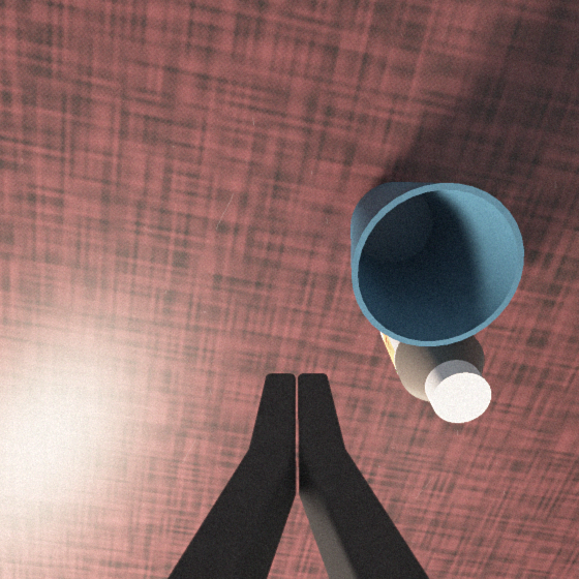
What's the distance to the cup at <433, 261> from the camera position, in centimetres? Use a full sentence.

Along the camera's viewing axis, the cup at <433, 261> is 29.3 centimetres out.

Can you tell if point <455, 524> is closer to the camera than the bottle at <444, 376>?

no

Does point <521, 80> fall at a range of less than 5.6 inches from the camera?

no

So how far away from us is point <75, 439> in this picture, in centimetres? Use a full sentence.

Point <75, 439> has a depth from the camera of 37.3 centimetres.

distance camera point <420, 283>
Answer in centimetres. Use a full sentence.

From the lens, point <420, 283> is about 28.3 centimetres away.

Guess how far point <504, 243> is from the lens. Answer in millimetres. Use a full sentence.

Point <504, 243> sits 225 millimetres from the camera.

